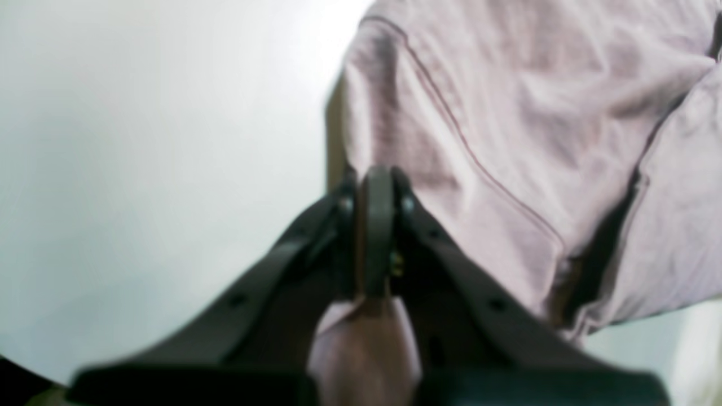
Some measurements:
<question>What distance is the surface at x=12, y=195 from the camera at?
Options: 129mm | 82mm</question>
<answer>82mm</answer>
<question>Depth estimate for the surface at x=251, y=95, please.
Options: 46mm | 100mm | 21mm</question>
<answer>100mm</answer>
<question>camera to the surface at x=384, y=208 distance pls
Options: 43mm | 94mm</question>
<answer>94mm</answer>
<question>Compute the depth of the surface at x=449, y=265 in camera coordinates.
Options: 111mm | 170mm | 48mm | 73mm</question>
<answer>73mm</answer>
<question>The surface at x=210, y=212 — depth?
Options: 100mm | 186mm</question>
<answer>100mm</answer>
